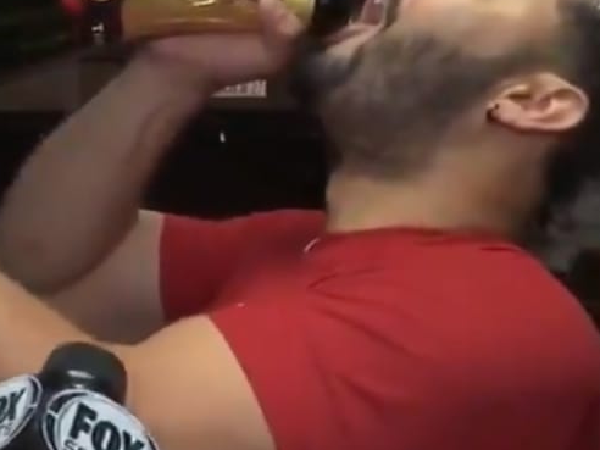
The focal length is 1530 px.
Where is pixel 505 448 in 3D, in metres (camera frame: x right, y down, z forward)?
(0.10, 0.11, 0.81)

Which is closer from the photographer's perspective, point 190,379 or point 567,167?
point 190,379

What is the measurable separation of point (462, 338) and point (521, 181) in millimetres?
235

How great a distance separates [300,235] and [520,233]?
0.55 ft

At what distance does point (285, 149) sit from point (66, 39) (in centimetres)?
245

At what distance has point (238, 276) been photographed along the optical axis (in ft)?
3.63

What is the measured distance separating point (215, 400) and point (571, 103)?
15.1 inches

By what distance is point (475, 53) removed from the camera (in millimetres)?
961

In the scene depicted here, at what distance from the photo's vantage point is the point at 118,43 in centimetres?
114

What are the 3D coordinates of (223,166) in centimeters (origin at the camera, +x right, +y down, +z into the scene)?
(-18, -14, 356)

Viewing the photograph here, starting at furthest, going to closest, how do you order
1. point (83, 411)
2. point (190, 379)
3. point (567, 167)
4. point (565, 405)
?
point (567, 167)
point (565, 405)
point (190, 379)
point (83, 411)

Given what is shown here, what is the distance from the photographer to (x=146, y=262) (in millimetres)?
1139

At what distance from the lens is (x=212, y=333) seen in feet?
2.45

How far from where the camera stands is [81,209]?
3.63 feet

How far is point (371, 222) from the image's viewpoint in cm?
97

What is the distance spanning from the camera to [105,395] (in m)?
0.48

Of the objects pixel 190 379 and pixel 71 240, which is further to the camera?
pixel 71 240

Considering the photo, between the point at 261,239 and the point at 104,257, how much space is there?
12cm

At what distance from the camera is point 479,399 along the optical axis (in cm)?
78

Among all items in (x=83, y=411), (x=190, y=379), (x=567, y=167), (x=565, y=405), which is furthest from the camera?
(x=567, y=167)

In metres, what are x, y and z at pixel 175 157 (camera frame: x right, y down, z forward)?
(-0.29, -0.15, 3.52)

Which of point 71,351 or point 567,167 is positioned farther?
point 567,167

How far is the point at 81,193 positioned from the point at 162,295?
0.32 feet
